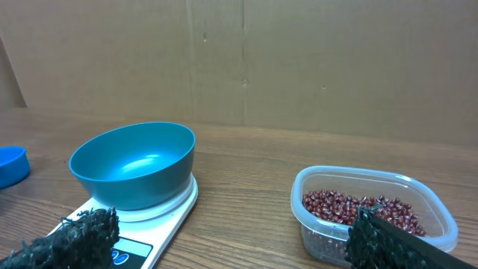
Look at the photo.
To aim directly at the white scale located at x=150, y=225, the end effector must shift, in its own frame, down.
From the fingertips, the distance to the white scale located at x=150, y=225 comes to 10 inches.
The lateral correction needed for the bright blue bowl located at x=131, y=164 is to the left.
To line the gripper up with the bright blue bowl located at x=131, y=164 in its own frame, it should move 7 inches left and 6 inches down.
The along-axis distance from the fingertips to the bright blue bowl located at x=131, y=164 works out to 11 inches.
